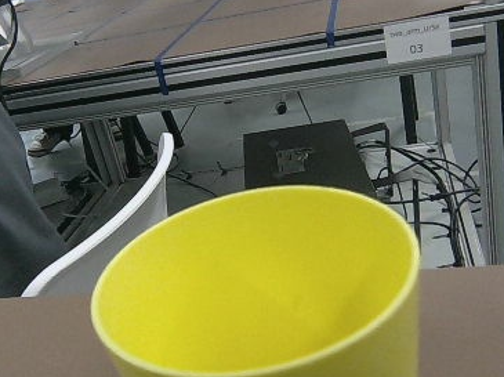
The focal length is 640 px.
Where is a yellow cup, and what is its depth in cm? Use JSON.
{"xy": [257, 323], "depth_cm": 19.4}
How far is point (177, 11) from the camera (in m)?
1.294
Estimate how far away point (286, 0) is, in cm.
114.7
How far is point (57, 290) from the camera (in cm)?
51.8
